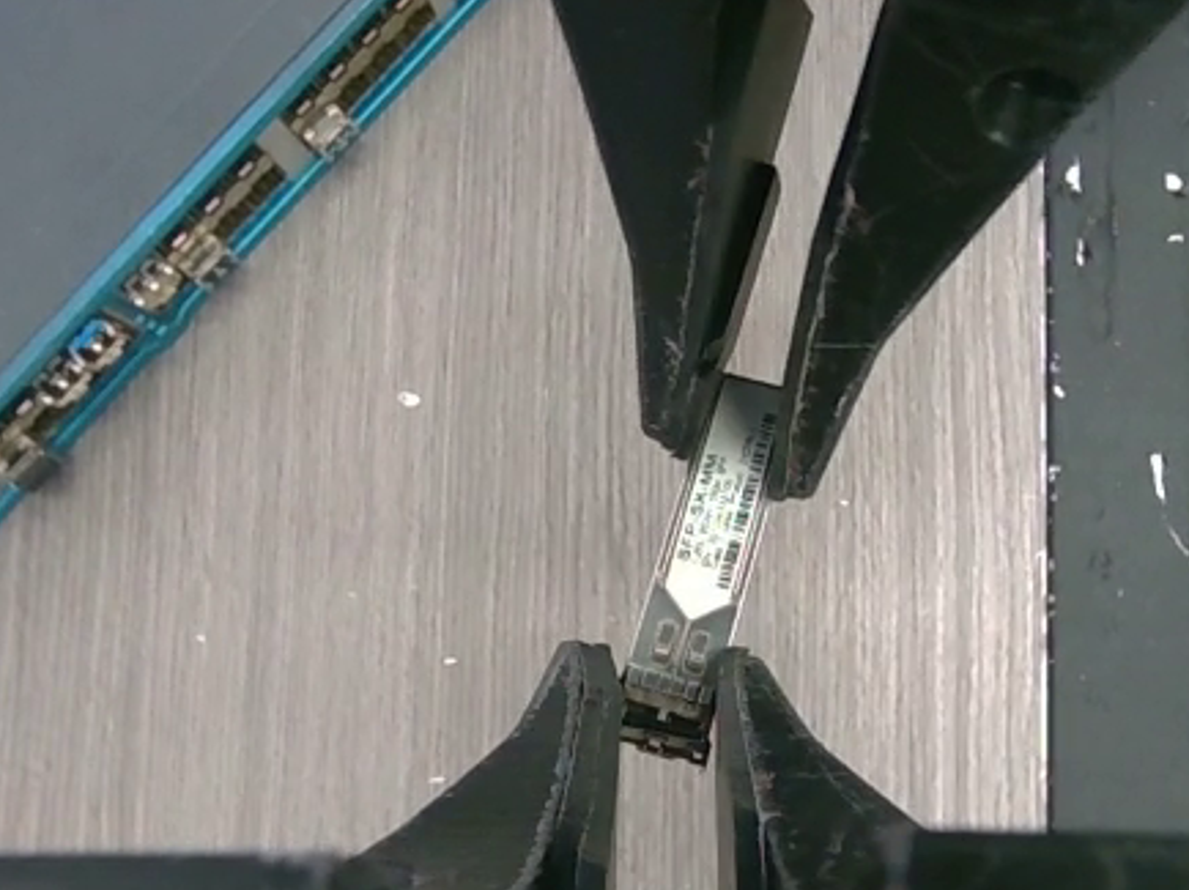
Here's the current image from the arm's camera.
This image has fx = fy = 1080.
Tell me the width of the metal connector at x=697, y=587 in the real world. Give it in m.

0.012 m.

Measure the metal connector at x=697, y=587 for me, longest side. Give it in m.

0.055 m.

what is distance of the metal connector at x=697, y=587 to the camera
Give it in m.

0.152 m.

